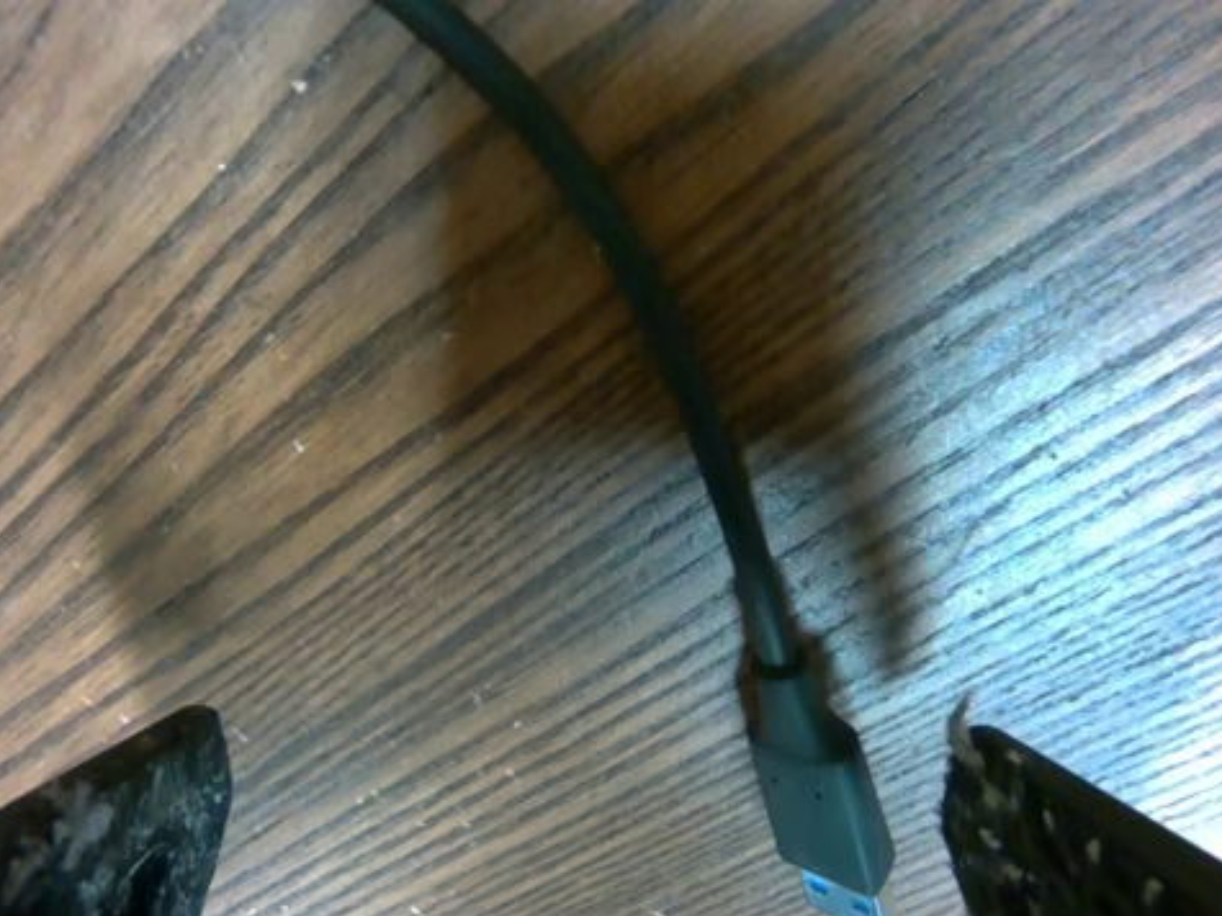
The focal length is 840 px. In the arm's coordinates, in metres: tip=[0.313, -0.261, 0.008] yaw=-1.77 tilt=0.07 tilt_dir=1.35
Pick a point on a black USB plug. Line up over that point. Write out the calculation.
Black USB plug: pixel (834, 840)
Where the gripper would land: (600, 676)
Error right in the picture ~ 0.031 m
Error up in the picture ~ -0.017 m
Picture right, in the arm's axes = (cos(yaw), sin(yaw)) = (cos(-1.77), sin(-1.77)) = (-0.198, -0.980)
Picture up, in the arm's axes = (-sin(yaw), cos(yaw)) = (0.980, -0.198)
Move = error right * picture right + error up * picture up = 0.031 * (-0.198, -0.980) + (-0.017) * (0.980, -0.198) = (-0.023, -0.027) m
Goal = tip + move = (0.313, -0.261) + (-0.023, -0.027) = (0.290, -0.288) m
Length of the move = sqrt((-0.023)**2 + (-0.027)**2) = 0.035 m
Already lined up (within 0.02 m)? 0.035 >= 0.02, so no
